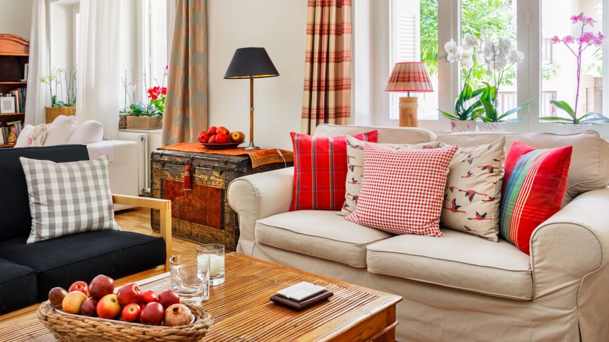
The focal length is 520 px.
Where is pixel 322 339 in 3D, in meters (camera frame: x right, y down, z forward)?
(0.05, 0.45, 1.39)

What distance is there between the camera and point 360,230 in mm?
2428

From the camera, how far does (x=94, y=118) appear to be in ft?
18.6

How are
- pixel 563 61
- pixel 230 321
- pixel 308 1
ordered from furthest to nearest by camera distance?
pixel 308 1
pixel 563 61
pixel 230 321

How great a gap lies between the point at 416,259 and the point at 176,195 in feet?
7.59

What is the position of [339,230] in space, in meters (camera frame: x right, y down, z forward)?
(0.17, 0.28, 2.41)

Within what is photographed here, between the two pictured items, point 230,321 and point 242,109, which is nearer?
point 230,321

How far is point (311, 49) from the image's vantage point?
3764mm

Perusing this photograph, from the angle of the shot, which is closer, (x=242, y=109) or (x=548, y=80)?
(x=548, y=80)

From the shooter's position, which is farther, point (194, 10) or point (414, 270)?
point (194, 10)

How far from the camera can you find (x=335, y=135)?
3.13 meters

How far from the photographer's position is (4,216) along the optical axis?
2.41 m

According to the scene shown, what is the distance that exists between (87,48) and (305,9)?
9.70 ft

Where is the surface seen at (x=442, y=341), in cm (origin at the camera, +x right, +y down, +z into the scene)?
(56, 69, 209)

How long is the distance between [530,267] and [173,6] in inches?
159

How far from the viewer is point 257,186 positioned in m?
2.78

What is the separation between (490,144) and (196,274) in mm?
1436

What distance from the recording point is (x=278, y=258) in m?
2.65

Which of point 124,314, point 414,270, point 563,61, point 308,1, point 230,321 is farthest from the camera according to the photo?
point 308,1

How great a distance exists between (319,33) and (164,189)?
167cm

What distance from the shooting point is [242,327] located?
1462 mm

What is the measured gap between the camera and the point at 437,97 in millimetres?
3580

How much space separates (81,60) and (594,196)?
215 inches
